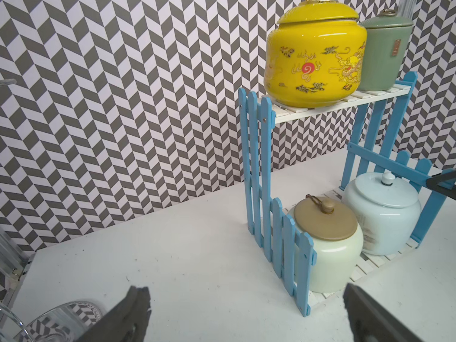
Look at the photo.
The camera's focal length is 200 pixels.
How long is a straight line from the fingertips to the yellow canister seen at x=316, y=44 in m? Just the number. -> 0.245
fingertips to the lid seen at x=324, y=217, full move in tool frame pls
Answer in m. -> 0.147 to the right / 0.121 down / 0.205 forward
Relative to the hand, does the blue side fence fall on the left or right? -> right
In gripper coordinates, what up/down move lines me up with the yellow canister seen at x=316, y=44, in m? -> 0.108 up
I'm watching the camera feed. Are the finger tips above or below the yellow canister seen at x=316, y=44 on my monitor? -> below
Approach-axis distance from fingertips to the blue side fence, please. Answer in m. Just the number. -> 0.232
